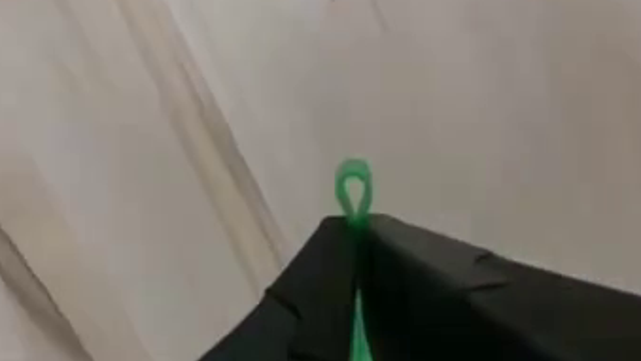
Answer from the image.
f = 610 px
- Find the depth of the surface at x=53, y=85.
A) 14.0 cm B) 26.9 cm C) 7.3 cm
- A) 14.0 cm
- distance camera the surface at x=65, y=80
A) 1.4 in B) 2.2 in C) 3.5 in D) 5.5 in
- D) 5.5 in
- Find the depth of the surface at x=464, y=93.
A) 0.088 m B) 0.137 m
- B) 0.137 m
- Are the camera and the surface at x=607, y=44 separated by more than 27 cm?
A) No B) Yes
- A) No
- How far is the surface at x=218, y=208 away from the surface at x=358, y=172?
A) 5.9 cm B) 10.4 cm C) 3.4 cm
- C) 3.4 cm
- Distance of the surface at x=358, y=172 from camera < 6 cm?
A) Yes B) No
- B) No
